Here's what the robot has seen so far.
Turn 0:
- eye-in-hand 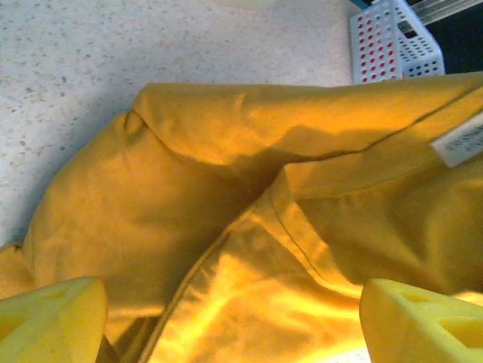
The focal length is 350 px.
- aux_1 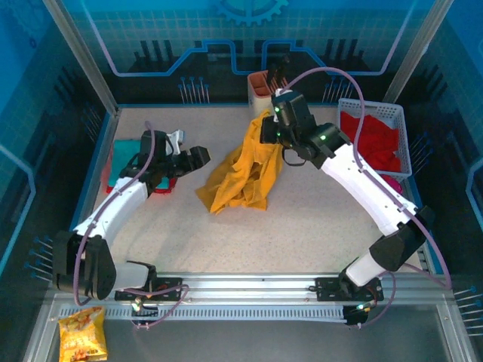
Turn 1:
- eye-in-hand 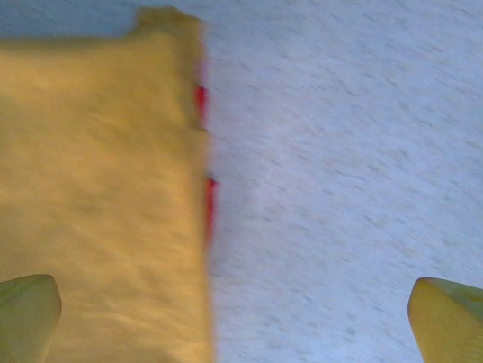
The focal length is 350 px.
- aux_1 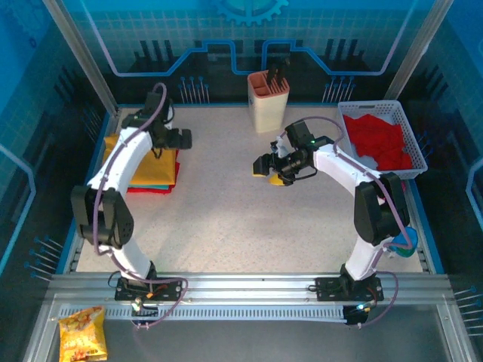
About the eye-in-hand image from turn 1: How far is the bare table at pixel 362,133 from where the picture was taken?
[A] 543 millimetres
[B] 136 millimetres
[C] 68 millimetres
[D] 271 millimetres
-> [D]
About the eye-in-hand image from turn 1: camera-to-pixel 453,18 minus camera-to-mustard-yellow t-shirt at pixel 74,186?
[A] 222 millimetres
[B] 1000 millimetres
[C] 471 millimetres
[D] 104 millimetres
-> [D]
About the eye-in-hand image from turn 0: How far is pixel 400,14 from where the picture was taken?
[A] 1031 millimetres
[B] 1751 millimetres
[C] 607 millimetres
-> [C]
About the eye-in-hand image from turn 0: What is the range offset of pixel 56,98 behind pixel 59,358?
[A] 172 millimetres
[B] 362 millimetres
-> [A]
